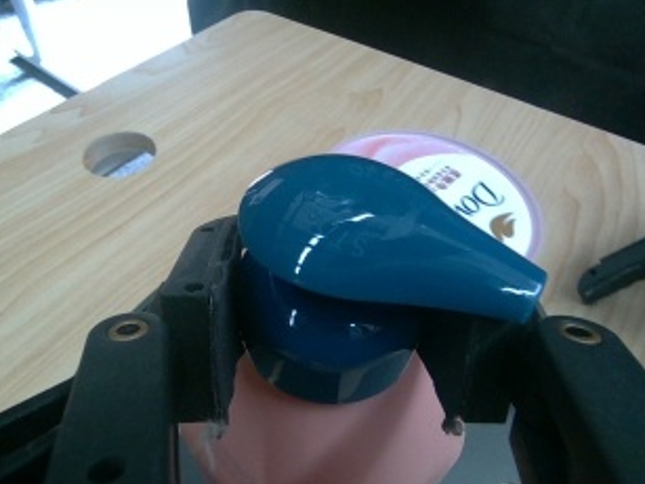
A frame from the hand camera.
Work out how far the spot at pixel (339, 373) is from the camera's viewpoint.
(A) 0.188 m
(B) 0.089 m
B
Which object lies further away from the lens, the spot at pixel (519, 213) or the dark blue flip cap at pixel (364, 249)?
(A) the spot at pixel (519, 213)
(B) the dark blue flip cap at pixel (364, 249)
A
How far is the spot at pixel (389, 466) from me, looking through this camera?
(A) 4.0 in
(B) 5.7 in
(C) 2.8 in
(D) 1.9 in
A
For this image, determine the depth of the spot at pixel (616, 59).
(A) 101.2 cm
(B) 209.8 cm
A
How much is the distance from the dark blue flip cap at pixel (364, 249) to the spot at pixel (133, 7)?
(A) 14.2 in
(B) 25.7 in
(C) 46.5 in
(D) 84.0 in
D
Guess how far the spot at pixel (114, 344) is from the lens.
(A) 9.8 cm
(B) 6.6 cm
B
